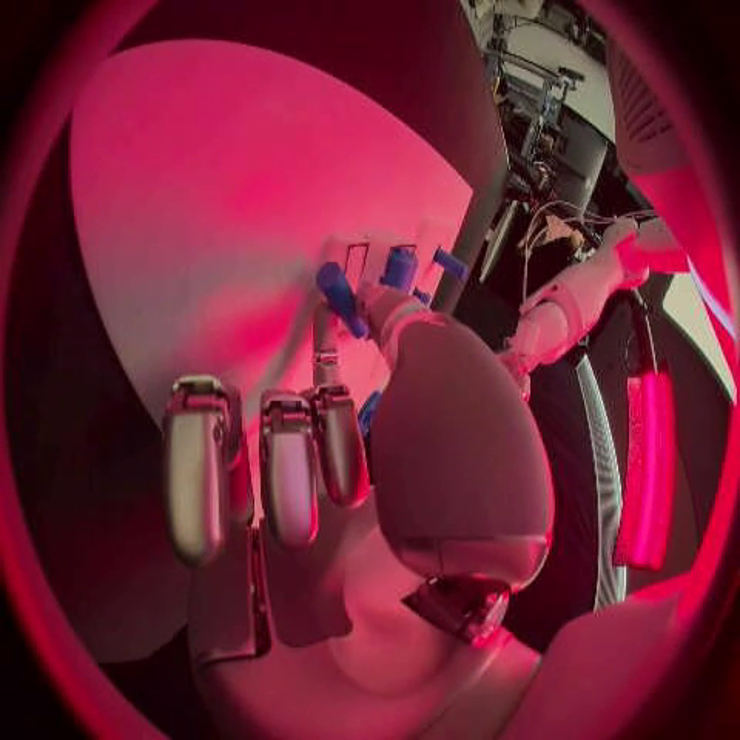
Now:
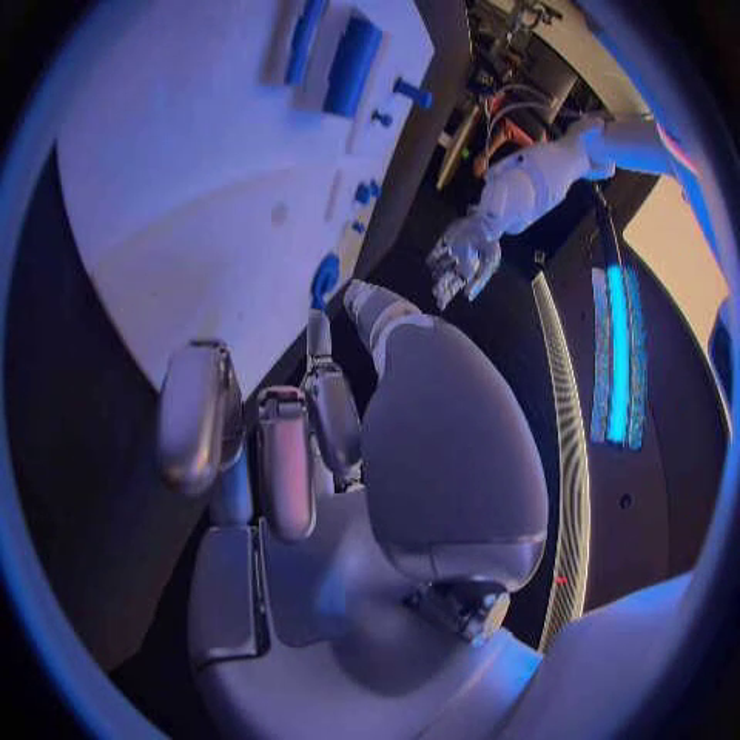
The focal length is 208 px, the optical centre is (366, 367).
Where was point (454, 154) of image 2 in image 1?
[496, 246]
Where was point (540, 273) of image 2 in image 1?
[584, 356]
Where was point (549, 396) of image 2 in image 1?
[592, 490]
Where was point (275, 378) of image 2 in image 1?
hidden
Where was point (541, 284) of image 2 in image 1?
[586, 368]
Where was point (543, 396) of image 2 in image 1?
[585, 491]
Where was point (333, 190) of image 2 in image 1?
[378, 359]
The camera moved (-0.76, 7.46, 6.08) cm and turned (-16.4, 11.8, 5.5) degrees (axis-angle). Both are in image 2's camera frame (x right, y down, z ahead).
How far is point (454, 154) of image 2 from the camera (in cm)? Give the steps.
In image 1: (496, 246)
Lens distortion: too large to triangulate
Depth by eye ~ 120.4 cm
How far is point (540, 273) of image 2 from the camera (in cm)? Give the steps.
In image 1: (584, 356)
Lens distortion: too large to triangulate
Depth by eye ~ 218.5 cm
